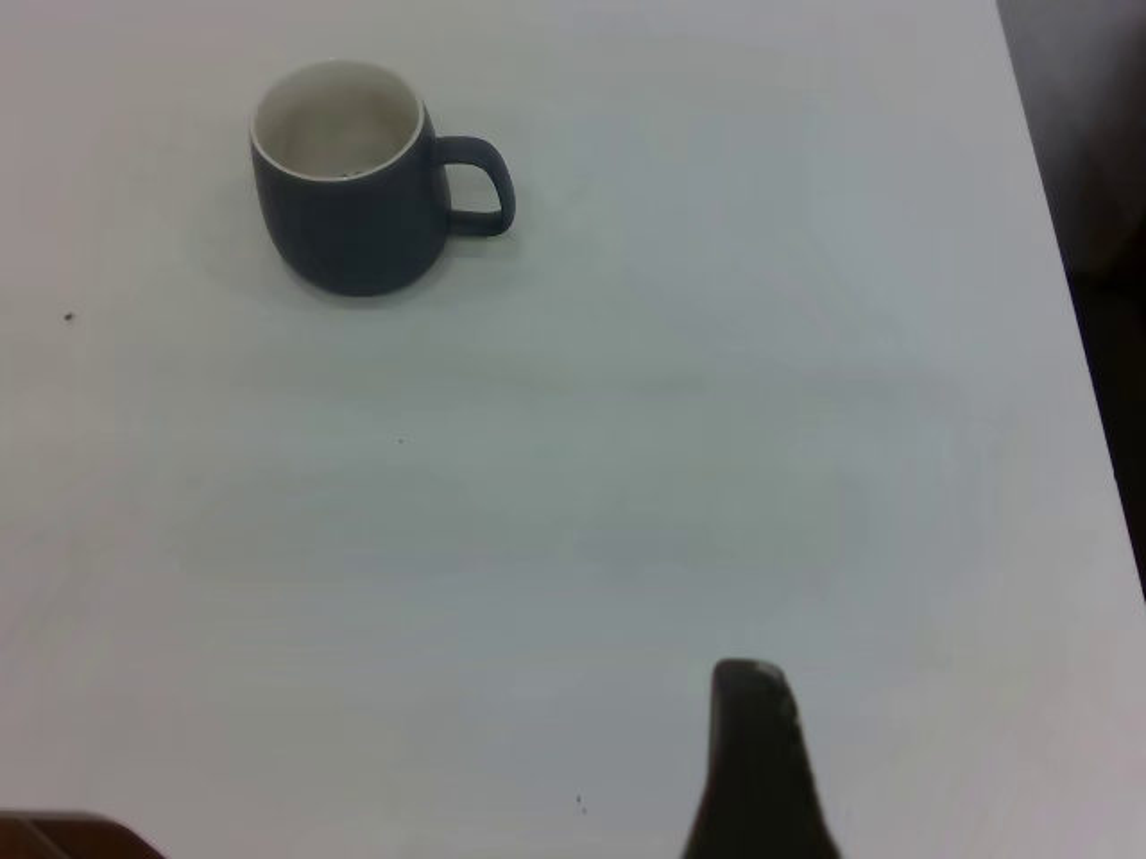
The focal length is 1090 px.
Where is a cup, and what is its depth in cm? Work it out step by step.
Location: (348, 153)
Opposite edges: (313, 65), (425, 269)
Size in pixels = √((425 − 313)² + (269 − 65)²) = 233 px
Real size ≈ 11.1 cm
Depth = focal length × real size ÷ size in pixels = 1090 × 11.1 ÷ 233 = 51.9 cm
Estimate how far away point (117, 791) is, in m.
0.451
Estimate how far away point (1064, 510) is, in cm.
52.0
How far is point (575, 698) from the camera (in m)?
0.472
